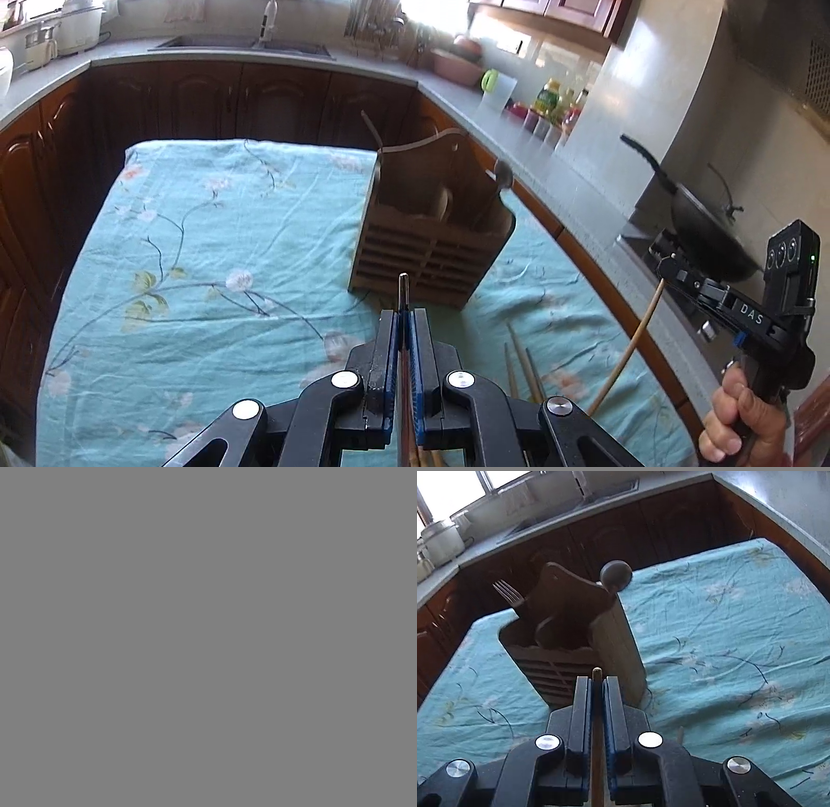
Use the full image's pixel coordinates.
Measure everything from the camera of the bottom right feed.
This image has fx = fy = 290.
Relative to the camera, the wooden chopstick near (x=597, y=805) sits at a depth of four inches.
Taking depth into account, the fork near (x=507, y=592) and the surface at (x=725, y=639) are twelve inches apart.
Along the camera's viewing axis, the surface at (x=778, y=694) is eleven inches out.
The fork near (x=507, y=592) lies at roughly fourteen inches from the camera.
The 3D distance between the round-headed utensil near (x=616, y=575) and the wooden chopstick near (x=597, y=805) comes to nine inches.
